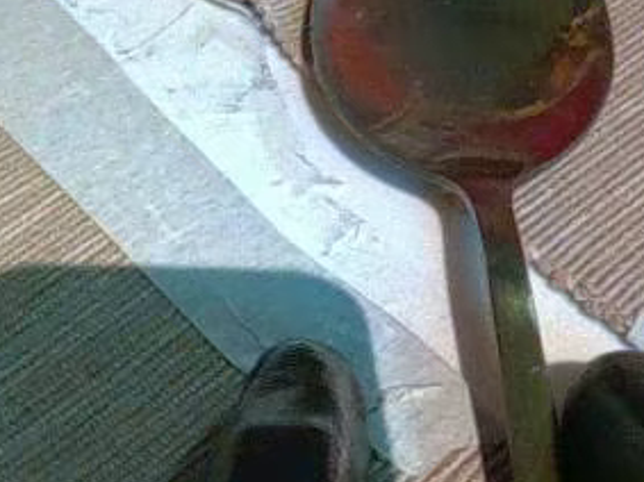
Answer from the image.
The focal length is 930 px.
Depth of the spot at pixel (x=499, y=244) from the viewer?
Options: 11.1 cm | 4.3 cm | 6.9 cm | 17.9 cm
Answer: 11.1 cm
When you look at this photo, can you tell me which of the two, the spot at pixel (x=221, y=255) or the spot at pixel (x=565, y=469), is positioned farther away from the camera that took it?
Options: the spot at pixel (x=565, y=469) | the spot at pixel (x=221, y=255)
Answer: the spot at pixel (x=221, y=255)
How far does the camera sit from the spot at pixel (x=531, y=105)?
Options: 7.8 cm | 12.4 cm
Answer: 12.4 cm
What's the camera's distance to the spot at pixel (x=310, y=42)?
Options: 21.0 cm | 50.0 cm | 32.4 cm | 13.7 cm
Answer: 13.7 cm
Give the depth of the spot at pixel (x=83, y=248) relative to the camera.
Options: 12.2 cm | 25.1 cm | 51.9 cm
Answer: 12.2 cm
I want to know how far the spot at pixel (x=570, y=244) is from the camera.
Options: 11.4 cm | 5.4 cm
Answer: 11.4 cm
